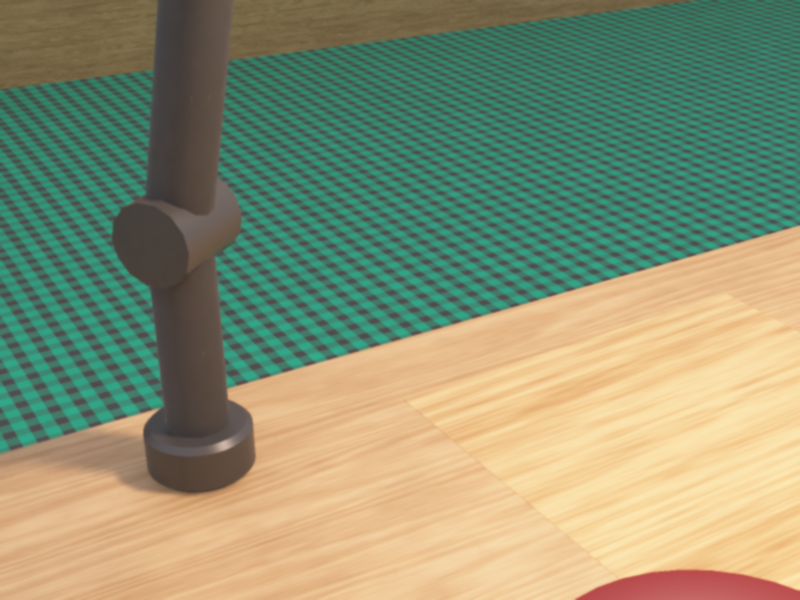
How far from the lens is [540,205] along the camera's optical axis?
9.566 ft

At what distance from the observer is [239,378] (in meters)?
2.261

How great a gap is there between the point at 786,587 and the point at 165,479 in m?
0.392

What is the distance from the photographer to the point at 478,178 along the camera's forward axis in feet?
10.062

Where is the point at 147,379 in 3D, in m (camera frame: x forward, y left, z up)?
(2.264, 0.430, -0.135)

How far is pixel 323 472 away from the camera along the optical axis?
89.1cm

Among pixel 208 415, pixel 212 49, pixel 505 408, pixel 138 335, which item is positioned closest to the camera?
pixel 212 49

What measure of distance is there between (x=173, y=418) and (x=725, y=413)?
0.388 m

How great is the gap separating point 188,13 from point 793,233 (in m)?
0.696

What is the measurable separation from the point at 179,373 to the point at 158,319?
0.038 m

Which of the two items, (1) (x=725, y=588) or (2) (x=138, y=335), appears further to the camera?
(2) (x=138, y=335)

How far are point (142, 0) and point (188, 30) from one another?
3199 millimetres

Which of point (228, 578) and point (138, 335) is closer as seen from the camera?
point (228, 578)

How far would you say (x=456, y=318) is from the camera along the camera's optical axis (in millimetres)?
2444

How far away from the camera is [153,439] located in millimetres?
868

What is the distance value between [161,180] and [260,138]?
2.584 metres

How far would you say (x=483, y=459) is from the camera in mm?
900

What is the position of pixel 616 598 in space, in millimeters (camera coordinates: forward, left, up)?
(749, -122, -168)

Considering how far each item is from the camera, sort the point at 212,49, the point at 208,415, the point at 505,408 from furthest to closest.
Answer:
1. the point at 505,408
2. the point at 208,415
3. the point at 212,49

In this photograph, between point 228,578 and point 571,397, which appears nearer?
point 228,578

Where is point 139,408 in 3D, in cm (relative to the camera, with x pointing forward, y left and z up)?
(217.9, 42.7, -17.8)

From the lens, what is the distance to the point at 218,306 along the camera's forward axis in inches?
33.28

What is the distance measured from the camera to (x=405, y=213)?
289.0 cm
